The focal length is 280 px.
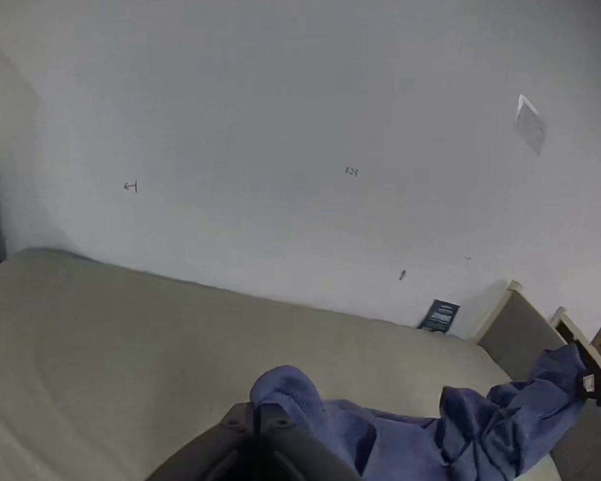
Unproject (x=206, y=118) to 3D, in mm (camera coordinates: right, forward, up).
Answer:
(-247, 702, 352)

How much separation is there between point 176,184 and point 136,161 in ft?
0.480

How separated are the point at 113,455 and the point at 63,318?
39.1 centimetres

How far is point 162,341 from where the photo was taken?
0.565 metres

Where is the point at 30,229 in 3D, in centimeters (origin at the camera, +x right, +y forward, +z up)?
(-100.5, 70.2, 10.1)

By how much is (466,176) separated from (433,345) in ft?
2.125

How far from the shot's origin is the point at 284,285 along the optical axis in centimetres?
93.4

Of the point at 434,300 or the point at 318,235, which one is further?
the point at 434,300

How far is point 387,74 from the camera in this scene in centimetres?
71.8

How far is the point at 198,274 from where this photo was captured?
2.872 feet

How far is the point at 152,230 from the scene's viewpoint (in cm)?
79.6

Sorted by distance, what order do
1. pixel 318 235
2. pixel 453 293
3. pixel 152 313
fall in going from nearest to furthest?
pixel 152 313 < pixel 318 235 < pixel 453 293

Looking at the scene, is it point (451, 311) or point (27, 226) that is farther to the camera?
point (451, 311)

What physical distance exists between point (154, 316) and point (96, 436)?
36.9cm

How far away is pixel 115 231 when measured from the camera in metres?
0.775

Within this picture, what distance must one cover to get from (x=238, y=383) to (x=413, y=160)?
813 mm

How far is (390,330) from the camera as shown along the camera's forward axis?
0.972 m

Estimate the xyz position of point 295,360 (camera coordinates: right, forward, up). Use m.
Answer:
(-0.009, 0.664, -0.307)

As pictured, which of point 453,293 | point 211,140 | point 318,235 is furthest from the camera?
point 453,293

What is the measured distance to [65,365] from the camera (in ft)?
1.251

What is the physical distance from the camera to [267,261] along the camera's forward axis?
2.922 feet

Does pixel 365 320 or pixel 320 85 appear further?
pixel 365 320

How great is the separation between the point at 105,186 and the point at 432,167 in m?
1.045
